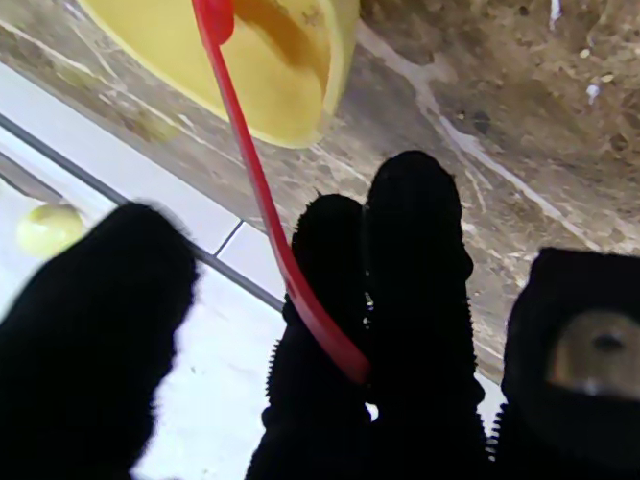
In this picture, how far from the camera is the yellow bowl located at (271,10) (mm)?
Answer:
Roughly 165 mm
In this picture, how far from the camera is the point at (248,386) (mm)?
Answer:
Roughly 439 mm
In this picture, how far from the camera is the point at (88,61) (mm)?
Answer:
Roughly 334 mm
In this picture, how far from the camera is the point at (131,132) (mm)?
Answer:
Roughly 390 mm
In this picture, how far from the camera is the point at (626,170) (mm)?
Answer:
Roughly 157 mm
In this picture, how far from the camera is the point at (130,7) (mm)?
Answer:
Roughly 184 mm
